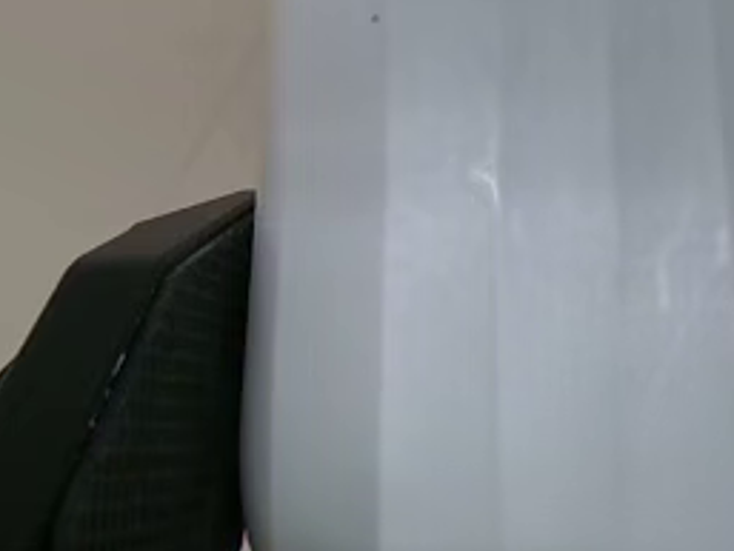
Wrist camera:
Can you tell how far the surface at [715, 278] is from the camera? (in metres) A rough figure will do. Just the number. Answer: 0.07
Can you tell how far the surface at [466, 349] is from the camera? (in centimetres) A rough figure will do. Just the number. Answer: 8
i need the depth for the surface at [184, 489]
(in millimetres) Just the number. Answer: 79
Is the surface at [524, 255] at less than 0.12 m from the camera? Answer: Yes.
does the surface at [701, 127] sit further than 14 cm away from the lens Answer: No.
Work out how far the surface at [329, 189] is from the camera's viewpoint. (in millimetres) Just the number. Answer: 82
